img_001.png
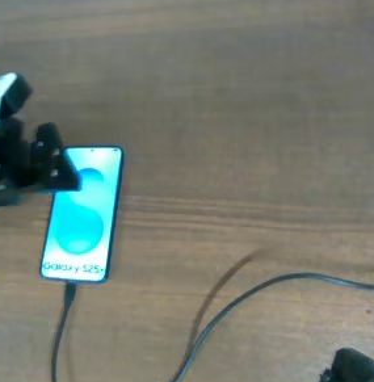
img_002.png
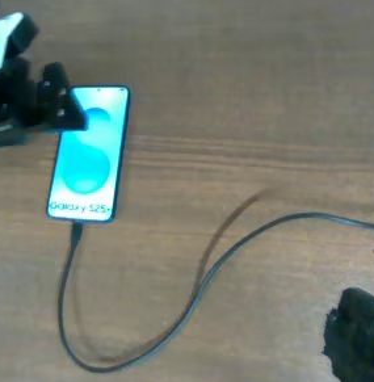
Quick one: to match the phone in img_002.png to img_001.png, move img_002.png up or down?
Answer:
Down.
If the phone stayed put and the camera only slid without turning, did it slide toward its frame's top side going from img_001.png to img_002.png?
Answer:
No.
